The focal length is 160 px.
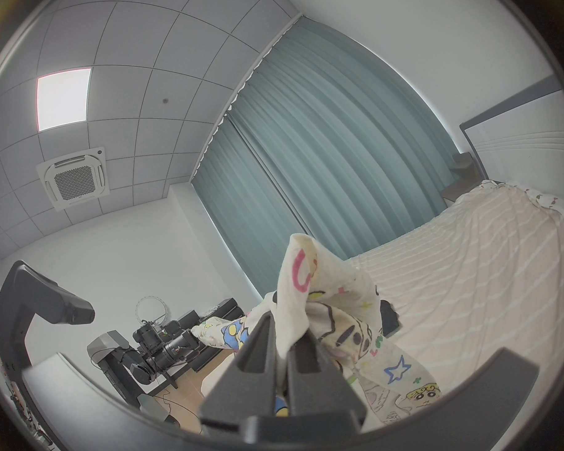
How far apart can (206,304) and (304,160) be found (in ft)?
8.735

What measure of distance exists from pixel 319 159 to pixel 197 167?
2.363 meters

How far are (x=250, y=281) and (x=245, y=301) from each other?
373 millimetres

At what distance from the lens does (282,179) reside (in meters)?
1.865

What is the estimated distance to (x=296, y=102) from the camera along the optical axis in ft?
4.840

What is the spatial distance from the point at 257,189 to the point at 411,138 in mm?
1809

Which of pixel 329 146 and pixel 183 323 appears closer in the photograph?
pixel 329 146

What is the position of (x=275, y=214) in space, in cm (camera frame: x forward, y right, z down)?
(206.1, -7.7, -14.6)

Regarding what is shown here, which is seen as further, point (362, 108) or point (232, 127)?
point (232, 127)

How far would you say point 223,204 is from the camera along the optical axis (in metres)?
2.600

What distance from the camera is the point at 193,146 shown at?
2.259 meters

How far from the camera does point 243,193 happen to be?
2264 mm

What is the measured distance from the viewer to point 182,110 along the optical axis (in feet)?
5.080

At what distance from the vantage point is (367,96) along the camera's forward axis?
1.126 metres

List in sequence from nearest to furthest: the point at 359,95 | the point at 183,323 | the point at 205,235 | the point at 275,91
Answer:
the point at 359,95
the point at 275,91
the point at 183,323
the point at 205,235

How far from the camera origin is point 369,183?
1.377m

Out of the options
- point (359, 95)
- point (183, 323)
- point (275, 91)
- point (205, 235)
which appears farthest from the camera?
point (205, 235)

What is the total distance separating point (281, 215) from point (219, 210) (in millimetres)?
1308

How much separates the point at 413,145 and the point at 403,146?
3.75 inches

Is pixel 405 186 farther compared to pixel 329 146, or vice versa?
pixel 329 146

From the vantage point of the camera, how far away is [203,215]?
112.44 inches

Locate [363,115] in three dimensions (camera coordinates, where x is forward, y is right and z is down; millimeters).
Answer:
(1207, 752, -1005)

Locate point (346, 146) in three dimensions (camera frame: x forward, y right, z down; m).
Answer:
(1.381, 0.619, -0.746)
